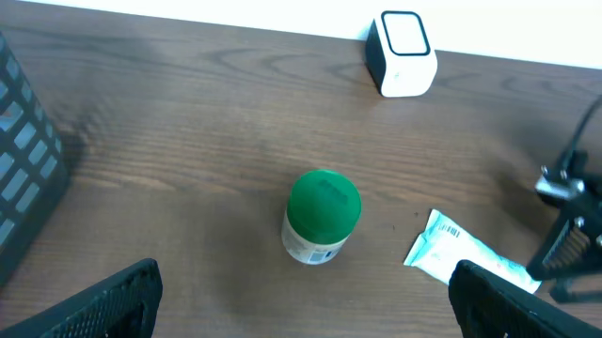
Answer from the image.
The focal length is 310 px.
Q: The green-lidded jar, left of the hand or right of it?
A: Right
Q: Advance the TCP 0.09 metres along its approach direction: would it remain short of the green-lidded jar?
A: Yes
